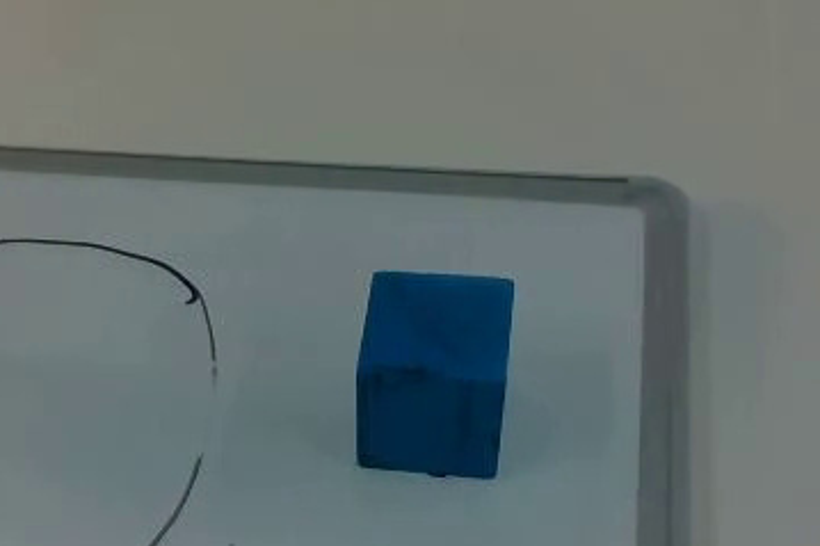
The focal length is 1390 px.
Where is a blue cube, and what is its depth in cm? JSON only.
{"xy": [432, 371], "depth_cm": 44.2}
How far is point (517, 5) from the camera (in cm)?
68.0
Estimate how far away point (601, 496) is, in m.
0.469
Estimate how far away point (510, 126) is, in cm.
61.5
